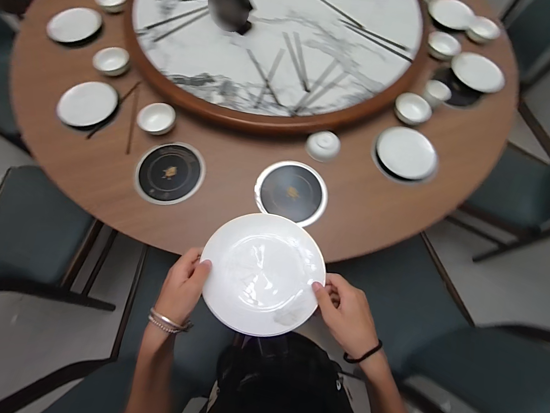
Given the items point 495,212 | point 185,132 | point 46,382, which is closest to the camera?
point 46,382

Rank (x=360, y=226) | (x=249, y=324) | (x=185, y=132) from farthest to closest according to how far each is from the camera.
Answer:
(x=360, y=226)
(x=185, y=132)
(x=249, y=324)

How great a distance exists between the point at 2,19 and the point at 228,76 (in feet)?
5.130

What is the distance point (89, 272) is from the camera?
1.186 m

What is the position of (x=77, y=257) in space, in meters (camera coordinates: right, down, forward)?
(-0.801, 0.208, 1.092)

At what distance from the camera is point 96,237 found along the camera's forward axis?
116.5 centimetres

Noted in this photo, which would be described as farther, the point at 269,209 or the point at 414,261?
the point at 414,261

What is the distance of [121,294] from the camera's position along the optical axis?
145.0 cm

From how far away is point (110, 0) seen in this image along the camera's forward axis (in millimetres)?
1129

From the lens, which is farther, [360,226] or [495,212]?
[495,212]

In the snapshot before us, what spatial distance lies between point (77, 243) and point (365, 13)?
1.498m

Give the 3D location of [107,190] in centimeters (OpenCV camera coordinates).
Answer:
(-52.9, -5.1, 84.6)

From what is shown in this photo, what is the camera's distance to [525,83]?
172.0 centimetres

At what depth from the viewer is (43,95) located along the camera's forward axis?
3.655 feet

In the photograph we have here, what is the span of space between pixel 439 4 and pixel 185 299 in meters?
1.641

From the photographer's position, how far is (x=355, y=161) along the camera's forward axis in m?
1.037

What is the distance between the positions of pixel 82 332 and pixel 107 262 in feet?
1.311

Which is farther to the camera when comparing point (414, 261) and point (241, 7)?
point (414, 261)

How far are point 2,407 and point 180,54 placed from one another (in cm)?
107.3

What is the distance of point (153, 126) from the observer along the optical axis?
90.0 cm

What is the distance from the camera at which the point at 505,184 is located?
4.606 feet

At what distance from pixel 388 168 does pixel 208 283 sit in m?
0.746

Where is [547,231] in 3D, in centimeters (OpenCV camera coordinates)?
(126.9, 11.6, 125.3)
